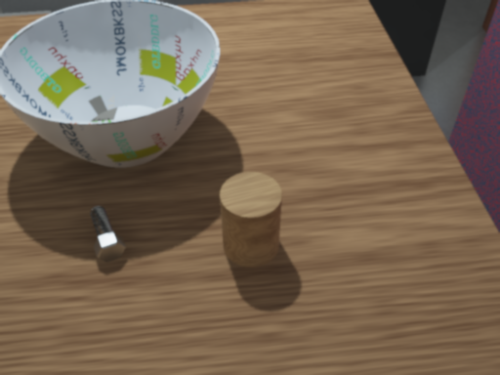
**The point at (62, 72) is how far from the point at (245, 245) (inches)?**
13.1

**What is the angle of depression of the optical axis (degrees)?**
47

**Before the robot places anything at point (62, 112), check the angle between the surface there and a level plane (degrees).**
54

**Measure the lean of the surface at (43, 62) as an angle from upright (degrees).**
24

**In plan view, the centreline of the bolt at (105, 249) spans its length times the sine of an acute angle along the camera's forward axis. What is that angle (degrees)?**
66

